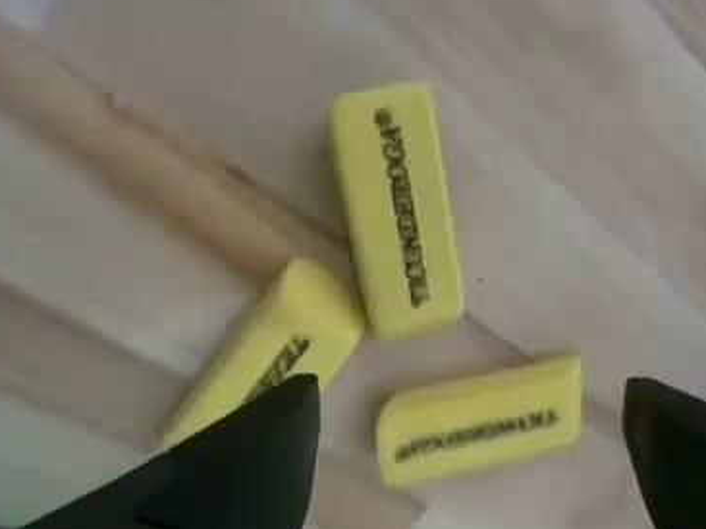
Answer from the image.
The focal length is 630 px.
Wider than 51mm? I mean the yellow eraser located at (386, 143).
No.
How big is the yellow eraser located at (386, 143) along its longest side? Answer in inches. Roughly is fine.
Approximately 2in.
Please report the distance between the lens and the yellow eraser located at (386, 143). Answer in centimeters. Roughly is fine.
Approximately 13cm.
